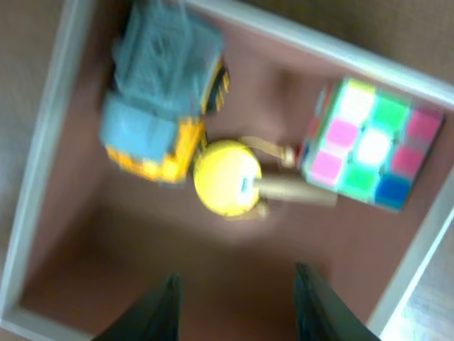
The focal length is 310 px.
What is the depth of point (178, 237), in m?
0.25
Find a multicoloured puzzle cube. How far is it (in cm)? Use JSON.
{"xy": [374, 132], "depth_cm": 16.4}
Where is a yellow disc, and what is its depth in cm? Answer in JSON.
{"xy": [226, 167], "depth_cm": 22.2}
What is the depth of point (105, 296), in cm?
21.3
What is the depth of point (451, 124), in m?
0.15
